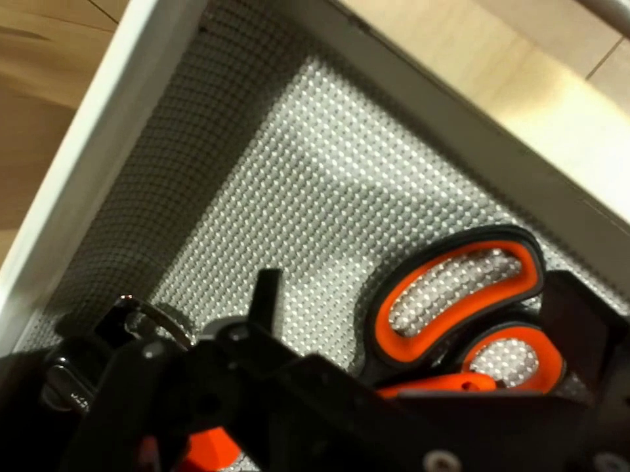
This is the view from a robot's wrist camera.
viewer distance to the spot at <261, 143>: 0.235 metres
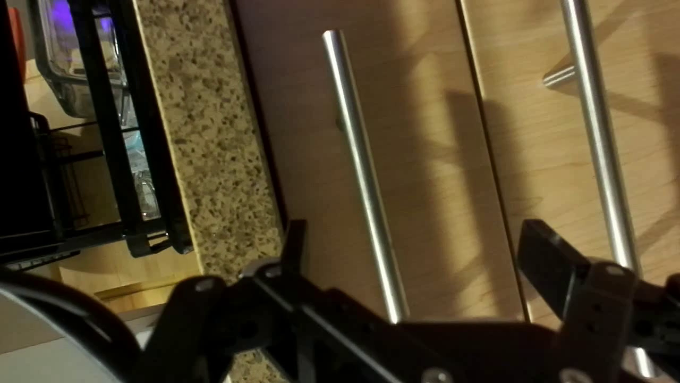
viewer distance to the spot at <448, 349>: 0.086 metres
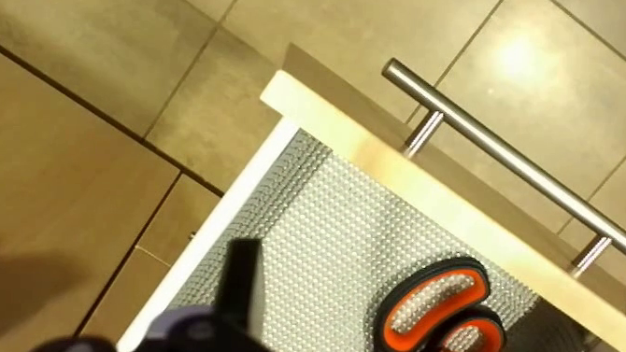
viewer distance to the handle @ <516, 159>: 0.385 metres
